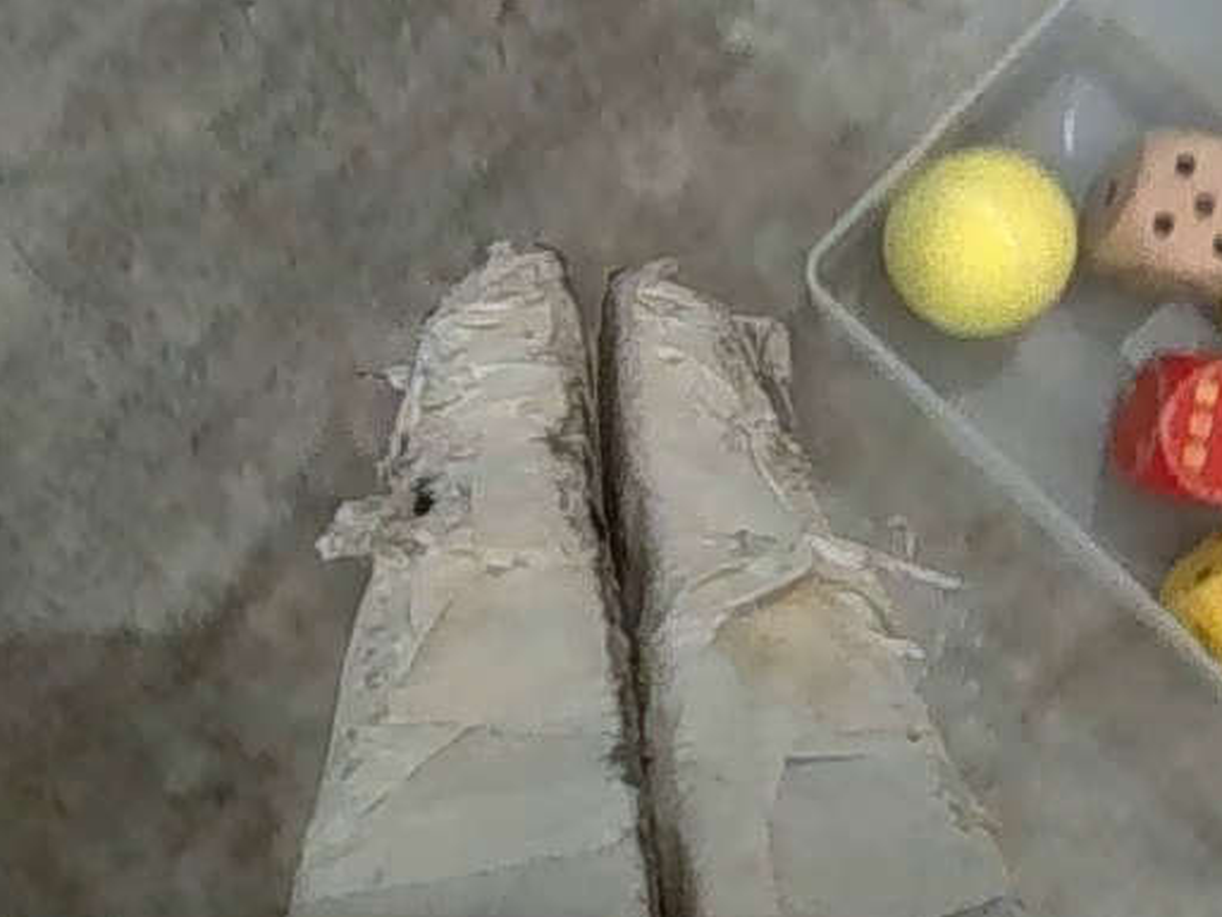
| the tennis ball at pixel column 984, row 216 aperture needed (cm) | 6.1 |
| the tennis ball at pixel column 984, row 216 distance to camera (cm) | 50.9 |
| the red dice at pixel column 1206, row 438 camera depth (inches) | 20.3 |
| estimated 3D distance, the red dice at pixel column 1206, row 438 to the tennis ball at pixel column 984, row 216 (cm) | 10.7 |
